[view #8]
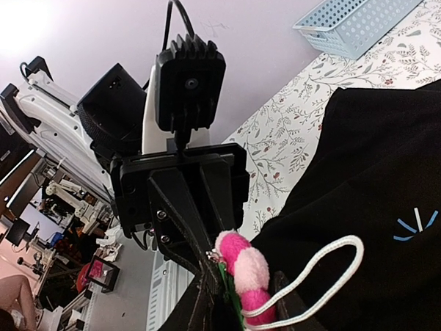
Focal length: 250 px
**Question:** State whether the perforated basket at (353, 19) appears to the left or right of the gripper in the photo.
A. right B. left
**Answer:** A

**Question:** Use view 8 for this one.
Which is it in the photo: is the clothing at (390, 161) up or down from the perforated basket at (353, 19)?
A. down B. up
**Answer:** A

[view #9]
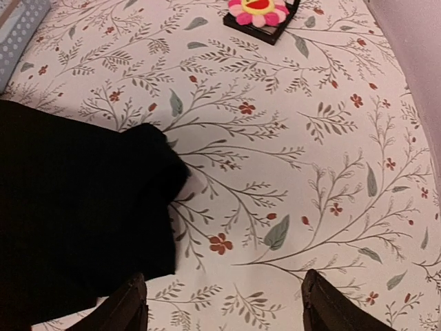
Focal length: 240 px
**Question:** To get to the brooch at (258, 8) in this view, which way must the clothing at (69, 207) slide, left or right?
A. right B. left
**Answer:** A

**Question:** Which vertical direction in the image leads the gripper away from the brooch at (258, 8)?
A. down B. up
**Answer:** A

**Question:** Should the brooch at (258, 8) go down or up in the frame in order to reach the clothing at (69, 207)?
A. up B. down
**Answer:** B

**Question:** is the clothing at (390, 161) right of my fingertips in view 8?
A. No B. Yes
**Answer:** B

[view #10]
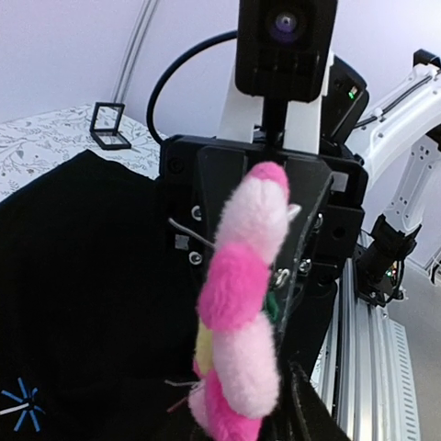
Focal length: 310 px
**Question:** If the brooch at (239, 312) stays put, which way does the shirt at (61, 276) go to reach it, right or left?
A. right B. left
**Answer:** A

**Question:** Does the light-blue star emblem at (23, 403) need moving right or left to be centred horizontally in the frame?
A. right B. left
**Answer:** A

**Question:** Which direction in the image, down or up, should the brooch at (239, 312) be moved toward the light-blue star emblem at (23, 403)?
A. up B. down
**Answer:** B

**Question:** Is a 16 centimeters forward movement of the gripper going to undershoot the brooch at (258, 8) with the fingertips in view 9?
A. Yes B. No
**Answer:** A

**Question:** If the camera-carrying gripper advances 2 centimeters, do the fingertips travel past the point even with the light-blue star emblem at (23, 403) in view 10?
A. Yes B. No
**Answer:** B

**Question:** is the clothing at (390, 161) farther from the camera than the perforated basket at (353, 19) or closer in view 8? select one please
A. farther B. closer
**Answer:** B

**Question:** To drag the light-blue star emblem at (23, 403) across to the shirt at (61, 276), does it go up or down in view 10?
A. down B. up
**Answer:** B

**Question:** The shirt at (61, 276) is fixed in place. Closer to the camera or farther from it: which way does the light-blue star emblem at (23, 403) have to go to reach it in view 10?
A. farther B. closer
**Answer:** A

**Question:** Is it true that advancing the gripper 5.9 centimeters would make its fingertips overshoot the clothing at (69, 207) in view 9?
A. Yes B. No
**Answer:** B

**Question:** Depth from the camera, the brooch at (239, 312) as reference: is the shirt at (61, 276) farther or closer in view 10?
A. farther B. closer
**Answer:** A

